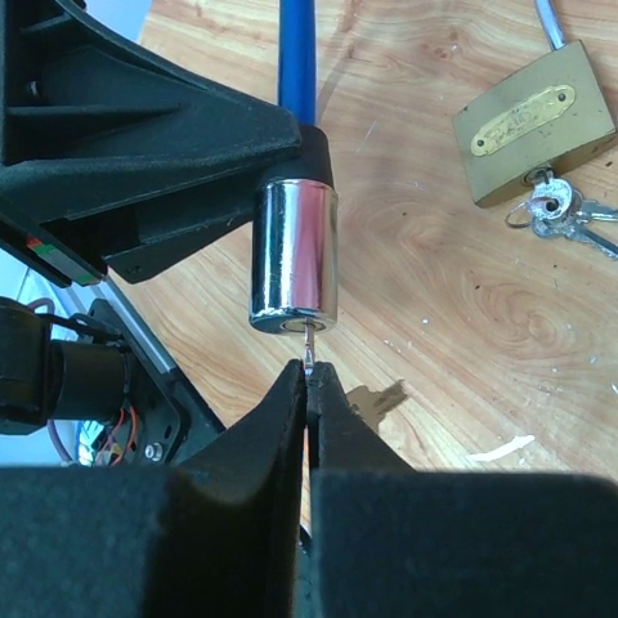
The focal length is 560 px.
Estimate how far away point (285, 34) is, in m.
0.178
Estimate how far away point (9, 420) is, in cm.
36.9
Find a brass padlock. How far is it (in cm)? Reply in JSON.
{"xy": [534, 128], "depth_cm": 24.2}
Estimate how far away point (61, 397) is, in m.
0.403
